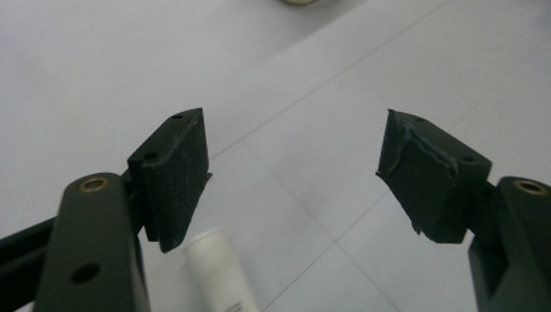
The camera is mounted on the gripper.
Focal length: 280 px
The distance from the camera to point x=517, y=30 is 26.7 centimeters.
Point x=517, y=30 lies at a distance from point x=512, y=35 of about 1.1 centimeters.
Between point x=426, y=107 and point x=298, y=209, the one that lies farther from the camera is point x=426, y=107.
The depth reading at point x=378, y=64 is 23.8 centimeters.
